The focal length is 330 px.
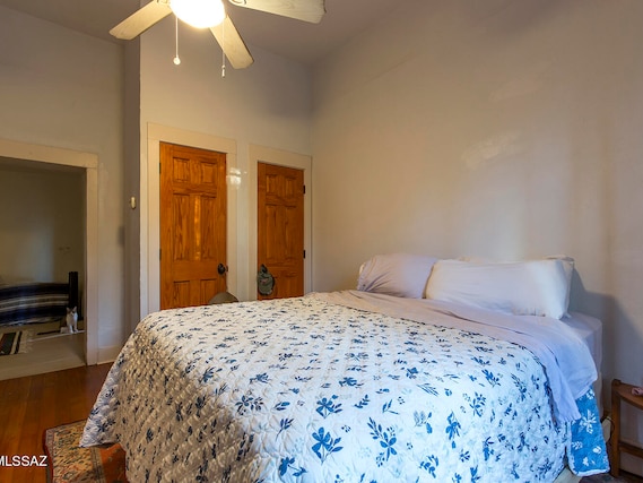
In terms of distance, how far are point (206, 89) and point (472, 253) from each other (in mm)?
2766

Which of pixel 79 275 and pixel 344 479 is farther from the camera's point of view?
pixel 79 275

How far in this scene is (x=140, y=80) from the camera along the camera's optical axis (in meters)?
2.74

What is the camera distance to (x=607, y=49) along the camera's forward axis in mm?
1853

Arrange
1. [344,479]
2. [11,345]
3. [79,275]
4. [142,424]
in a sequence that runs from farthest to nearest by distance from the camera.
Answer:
[79,275] > [11,345] > [142,424] > [344,479]

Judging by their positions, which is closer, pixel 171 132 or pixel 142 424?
pixel 142 424

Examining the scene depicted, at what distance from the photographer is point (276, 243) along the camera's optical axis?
3.58m

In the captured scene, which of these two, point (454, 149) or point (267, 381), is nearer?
point (267, 381)

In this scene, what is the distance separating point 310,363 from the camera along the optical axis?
1.06m

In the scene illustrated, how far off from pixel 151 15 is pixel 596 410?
9.32 ft

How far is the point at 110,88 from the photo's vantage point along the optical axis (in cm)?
329

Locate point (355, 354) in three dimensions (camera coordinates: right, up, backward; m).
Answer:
(0.12, -0.39, -1.15)

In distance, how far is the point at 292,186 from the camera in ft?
12.3

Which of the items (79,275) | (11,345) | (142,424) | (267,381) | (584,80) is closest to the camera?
(267,381)

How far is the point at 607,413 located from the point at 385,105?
264 centimetres

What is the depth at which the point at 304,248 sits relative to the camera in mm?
3840

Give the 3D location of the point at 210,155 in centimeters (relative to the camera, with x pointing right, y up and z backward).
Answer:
(-107, 83, -313)

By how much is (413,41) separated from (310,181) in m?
1.70

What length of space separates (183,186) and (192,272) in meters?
0.79

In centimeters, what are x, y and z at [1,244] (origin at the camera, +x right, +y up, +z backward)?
(-468, -5, -461)

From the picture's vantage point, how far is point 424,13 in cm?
273

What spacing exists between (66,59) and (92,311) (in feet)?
8.00

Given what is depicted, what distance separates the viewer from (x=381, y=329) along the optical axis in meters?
1.51
